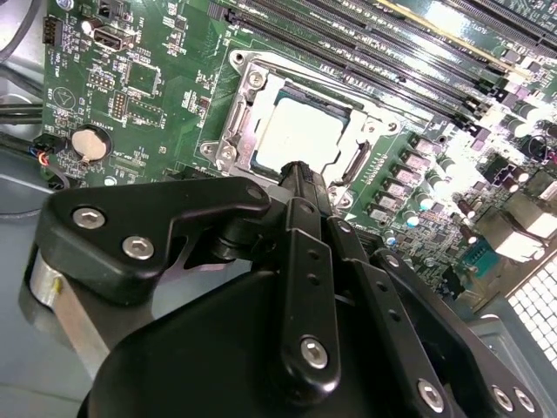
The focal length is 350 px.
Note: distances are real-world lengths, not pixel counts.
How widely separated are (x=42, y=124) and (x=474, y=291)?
0.303 meters

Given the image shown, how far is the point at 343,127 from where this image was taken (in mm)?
195

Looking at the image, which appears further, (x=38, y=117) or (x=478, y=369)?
(x=38, y=117)

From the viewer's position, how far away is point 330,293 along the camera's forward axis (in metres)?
0.083

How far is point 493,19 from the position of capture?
167 mm

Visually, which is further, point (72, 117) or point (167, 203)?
point (72, 117)

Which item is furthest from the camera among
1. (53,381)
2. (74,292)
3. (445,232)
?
(445,232)

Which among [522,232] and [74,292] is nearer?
[74,292]

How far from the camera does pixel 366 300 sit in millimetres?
89

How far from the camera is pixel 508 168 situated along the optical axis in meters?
0.204

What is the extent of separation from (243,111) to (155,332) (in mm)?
149

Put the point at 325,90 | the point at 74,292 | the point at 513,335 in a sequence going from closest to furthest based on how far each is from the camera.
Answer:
the point at 74,292, the point at 325,90, the point at 513,335

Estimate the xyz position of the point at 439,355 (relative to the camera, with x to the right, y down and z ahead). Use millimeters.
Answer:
(46, 43, 98)

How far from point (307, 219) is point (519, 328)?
181mm

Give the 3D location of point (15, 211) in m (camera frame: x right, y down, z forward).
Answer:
(-0.155, 0.003, 0.201)

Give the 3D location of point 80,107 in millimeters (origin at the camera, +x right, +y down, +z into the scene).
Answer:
(-115, -57, 199)

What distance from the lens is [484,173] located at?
216 mm

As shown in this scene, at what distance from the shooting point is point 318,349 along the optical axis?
0.217 feet

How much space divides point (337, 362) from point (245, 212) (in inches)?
2.14

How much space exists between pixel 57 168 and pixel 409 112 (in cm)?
22.0

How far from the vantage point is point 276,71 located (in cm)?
18.3

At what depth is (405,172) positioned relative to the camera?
0.210 meters
